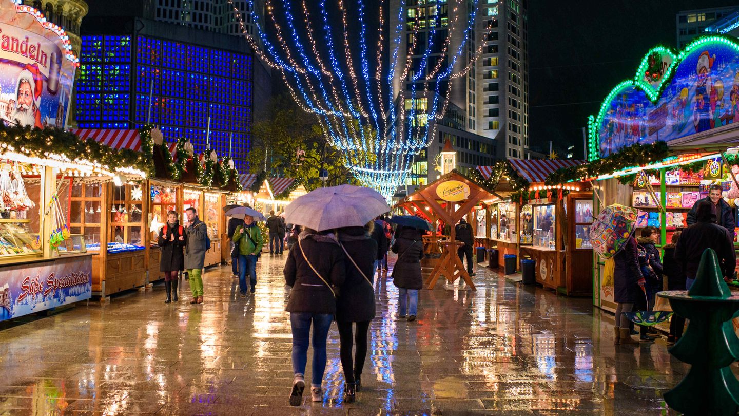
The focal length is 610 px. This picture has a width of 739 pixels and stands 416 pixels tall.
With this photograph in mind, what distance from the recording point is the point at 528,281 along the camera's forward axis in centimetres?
1417

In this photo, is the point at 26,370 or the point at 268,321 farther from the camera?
the point at 268,321

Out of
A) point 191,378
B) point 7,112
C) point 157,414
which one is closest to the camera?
point 157,414

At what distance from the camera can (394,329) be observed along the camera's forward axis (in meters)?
8.30

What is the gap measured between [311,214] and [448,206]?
1312cm

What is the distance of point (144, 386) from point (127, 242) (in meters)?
8.95

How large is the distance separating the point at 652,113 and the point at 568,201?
2.94 m

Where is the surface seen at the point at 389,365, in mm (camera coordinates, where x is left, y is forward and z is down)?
(-201, 6230, 1602)

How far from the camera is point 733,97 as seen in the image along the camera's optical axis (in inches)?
281

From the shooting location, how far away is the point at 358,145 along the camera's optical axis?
135 feet

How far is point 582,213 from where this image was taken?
12.1 m

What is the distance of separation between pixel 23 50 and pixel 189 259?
4.02m

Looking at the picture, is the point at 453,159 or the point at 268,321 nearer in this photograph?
the point at 268,321

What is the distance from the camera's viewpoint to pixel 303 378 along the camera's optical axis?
4.80 m

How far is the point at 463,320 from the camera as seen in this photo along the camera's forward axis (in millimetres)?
9156

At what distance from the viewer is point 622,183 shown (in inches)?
379

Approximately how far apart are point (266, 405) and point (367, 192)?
1.94 metres

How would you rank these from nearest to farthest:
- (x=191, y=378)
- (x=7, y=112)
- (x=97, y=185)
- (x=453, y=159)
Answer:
(x=191, y=378)
(x=7, y=112)
(x=97, y=185)
(x=453, y=159)

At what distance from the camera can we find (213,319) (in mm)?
9047

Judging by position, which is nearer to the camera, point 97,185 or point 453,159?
point 97,185

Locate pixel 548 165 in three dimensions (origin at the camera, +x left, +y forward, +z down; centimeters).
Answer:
(-478, 1630, -114)

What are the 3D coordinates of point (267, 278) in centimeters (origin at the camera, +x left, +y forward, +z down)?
(254, 1527, 175)

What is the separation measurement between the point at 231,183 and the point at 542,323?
1360cm
